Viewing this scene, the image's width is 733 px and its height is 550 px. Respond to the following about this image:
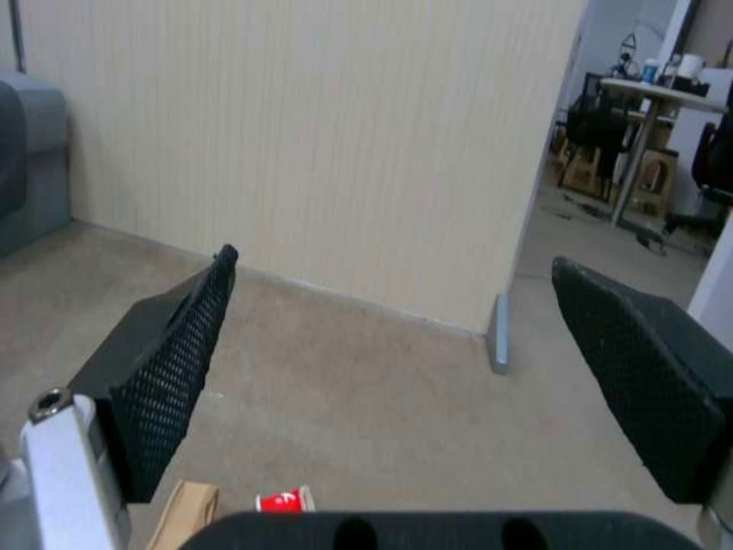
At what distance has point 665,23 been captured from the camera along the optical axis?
4.98m

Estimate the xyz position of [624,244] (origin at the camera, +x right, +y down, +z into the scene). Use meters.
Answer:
(1.689, -0.157, 2.464)

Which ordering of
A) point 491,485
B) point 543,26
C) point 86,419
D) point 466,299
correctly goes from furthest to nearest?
point 466,299
point 543,26
point 491,485
point 86,419

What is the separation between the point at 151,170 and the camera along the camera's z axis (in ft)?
3.33

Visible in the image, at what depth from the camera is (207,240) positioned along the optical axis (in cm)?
106.3

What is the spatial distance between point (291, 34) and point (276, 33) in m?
0.04

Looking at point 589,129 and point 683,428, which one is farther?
point 589,129

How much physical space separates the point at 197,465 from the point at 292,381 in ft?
0.75

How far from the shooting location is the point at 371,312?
1.05 meters

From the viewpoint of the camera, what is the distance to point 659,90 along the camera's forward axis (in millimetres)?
2351

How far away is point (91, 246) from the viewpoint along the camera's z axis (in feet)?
3.24

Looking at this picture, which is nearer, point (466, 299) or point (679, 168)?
point (466, 299)

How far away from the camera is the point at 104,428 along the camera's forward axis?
0.07 m

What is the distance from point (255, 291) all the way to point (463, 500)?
64.3 cm

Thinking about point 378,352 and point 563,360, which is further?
point 563,360

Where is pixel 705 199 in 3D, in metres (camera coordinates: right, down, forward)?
(2.814, -0.477, 3.121)

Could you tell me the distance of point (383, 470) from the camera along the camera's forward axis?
65.2cm

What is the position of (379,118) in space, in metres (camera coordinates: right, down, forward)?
(0.028, -0.295, 0.939)

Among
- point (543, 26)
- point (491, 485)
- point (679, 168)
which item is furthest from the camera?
point (679, 168)

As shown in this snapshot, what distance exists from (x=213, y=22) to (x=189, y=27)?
0.06 meters

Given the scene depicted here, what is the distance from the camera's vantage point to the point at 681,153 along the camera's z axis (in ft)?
11.38

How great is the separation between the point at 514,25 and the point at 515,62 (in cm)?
5.9

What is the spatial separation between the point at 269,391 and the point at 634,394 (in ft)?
2.36
